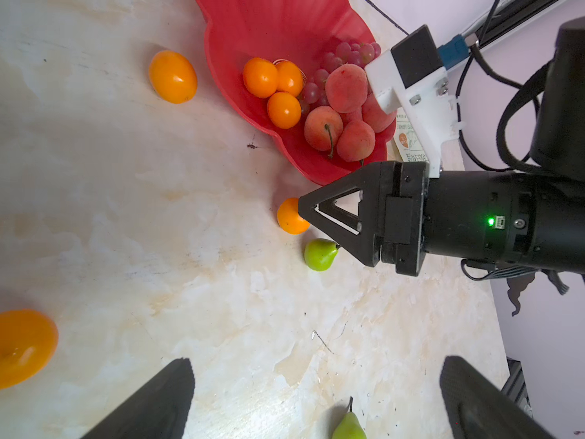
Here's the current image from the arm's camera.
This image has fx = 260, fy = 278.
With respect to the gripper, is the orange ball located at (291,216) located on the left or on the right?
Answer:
left
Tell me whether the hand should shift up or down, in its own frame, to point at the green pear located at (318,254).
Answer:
down
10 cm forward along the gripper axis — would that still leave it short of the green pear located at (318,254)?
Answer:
yes
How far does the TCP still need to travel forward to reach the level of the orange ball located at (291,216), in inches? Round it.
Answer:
6 in
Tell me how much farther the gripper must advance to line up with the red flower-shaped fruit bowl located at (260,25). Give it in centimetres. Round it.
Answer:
27 cm
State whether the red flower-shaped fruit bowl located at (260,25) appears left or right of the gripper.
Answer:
left
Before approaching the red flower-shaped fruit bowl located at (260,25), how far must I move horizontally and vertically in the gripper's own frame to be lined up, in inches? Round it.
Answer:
left 2 in / up 5 in
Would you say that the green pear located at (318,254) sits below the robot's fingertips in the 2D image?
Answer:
no
